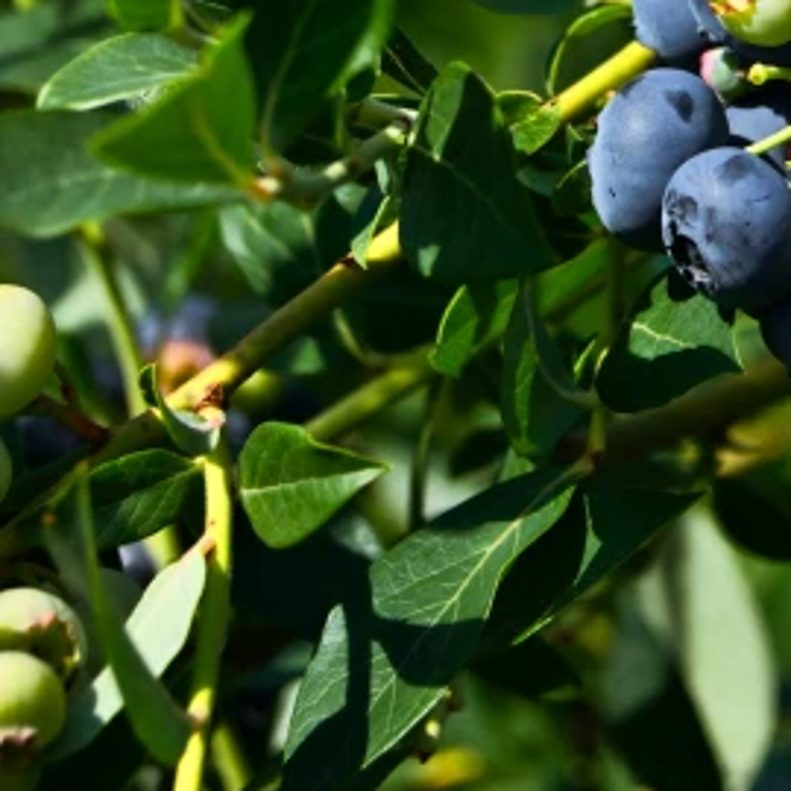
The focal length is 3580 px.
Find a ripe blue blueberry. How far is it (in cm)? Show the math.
Location: (648, 147)
Opposite edges: (607, 229), (689, 71)
Size in pixels = √((689 - 607)² + (229 - 71)²) = 178 px
Actual size ≈ 1.6 cm
Distance from the camera = focal length × actual size / size in pixels = 3580 × 1.6 / 178 = 32.2 cm
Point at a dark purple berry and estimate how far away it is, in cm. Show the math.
Location: (733, 229)
Opposite edges: (692, 159), (777, 300)
Size in pixels = √((777 - 692)² + (300 - 159)²) = 165 px
Actual size ≈ 1.4 cm
Distance from the camera = focal length × actual size / size in pixels = 3580 × 1.4 / 165 = 30.4 cm
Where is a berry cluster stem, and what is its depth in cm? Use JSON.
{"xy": [203, 725], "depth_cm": 30.5}
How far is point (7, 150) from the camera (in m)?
0.292
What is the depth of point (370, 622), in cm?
32.1
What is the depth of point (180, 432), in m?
0.316
